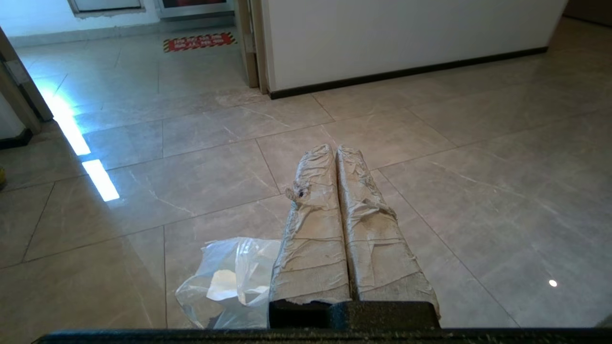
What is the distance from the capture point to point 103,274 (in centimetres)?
89.8

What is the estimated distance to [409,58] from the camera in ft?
6.463

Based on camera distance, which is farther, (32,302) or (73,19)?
(73,19)

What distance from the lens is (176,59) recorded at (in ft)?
7.895

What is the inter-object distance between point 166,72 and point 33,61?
1169 millimetres

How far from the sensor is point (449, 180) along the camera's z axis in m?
1.207

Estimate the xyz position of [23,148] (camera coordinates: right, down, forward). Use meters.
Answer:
(-1.315, -0.111, 1.425)

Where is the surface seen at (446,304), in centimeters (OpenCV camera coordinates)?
(37.2, 34.9, 81.2)

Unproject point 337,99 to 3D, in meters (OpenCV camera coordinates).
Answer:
(0.177, -0.418, 1.766)

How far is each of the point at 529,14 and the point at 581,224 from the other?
1.796 meters

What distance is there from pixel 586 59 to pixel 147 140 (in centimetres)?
300.3

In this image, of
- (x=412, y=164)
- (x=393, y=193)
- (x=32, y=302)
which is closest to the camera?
(x=32, y=302)

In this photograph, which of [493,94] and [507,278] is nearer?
[507,278]

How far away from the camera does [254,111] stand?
1.669m

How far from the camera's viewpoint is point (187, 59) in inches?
94.63

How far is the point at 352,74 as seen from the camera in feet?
6.186

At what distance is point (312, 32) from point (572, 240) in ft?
4.718

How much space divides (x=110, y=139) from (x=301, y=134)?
921 millimetres

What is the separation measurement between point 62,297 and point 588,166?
1.942 m

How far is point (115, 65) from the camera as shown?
230.0 cm

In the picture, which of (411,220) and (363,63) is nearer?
(411,220)

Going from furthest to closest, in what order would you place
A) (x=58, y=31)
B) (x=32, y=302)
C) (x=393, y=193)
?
(x=58, y=31) → (x=393, y=193) → (x=32, y=302)

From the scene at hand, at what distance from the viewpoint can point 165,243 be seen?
3.224ft
